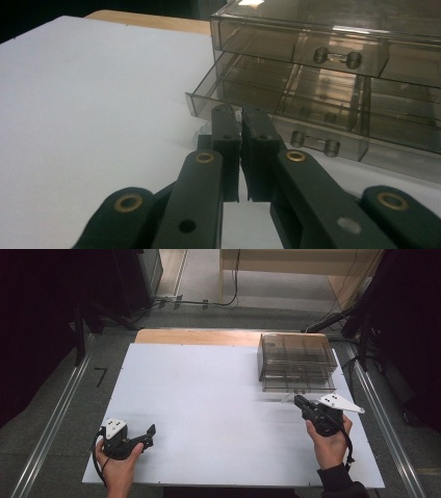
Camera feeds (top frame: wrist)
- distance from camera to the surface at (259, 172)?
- 8.2 cm
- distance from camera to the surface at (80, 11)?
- 106.9 cm
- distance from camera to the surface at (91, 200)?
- 20.3 cm
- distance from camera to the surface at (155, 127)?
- 26.4 cm
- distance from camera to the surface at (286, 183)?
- 6.6 cm
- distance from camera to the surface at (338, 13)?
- 20.1 cm
